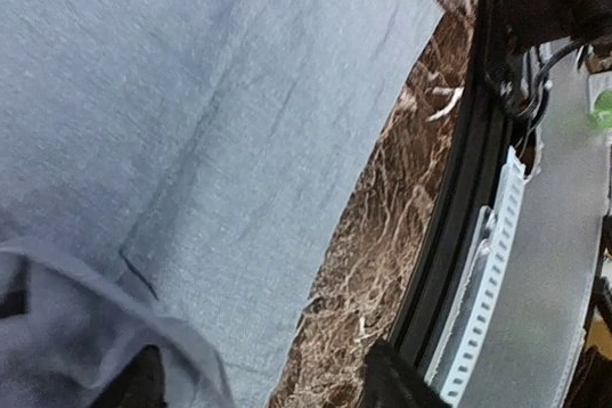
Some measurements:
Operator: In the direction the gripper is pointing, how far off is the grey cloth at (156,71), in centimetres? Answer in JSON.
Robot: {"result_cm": 9.6}
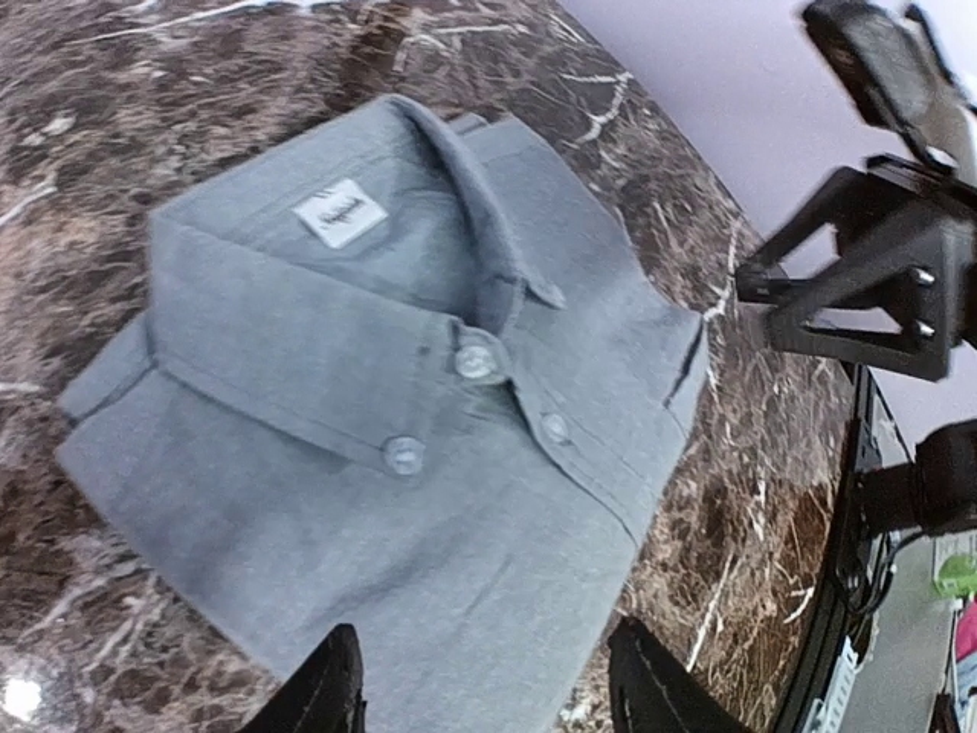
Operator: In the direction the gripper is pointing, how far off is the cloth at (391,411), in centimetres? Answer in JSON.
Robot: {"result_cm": 8.2}
